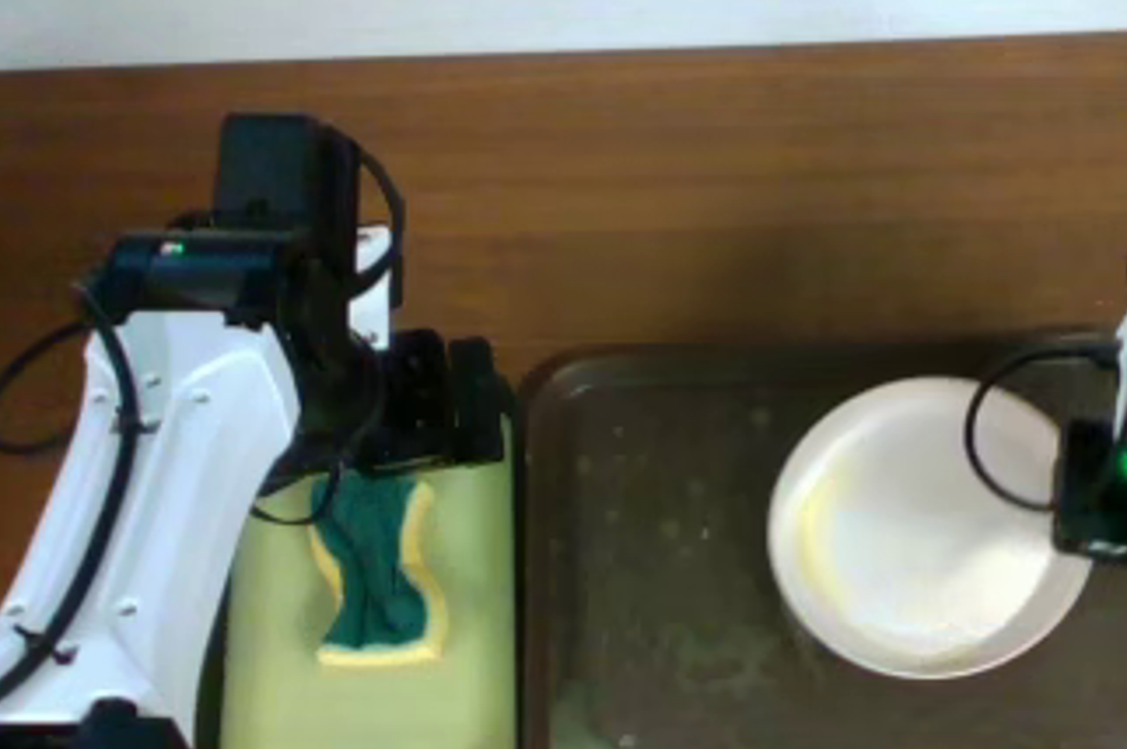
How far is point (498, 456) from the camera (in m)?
0.789
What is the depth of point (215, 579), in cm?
54.1
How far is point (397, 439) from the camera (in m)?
0.768
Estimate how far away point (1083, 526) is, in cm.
80.0
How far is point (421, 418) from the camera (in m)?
0.769
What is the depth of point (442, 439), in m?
0.767
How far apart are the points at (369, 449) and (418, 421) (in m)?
0.027
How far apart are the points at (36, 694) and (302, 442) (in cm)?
27.6
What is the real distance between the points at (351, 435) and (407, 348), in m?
0.062
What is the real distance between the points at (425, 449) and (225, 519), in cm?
22.0
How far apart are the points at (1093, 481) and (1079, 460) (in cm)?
1.3
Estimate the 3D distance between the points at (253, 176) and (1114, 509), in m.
0.435
